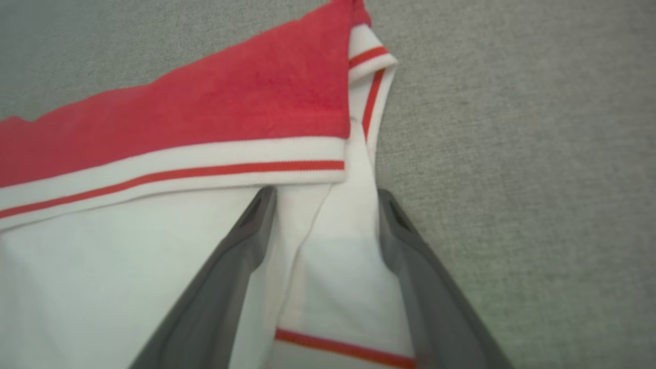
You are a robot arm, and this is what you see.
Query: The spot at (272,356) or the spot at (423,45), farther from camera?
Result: the spot at (423,45)
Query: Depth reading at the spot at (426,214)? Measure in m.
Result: 0.091 m
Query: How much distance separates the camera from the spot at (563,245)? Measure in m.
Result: 0.081 m
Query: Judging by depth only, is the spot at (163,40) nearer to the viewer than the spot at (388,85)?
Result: no
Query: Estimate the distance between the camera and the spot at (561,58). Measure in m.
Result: 0.099 m
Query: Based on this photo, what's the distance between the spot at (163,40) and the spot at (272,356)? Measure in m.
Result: 0.170 m
